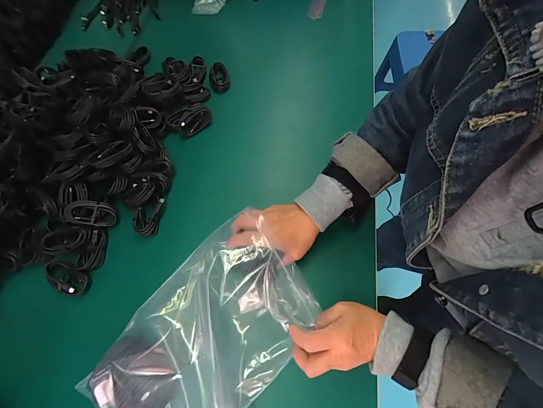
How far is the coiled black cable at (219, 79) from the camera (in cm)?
58.4
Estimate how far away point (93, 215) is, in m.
0.438
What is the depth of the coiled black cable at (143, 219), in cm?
45.2
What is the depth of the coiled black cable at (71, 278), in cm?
41.5
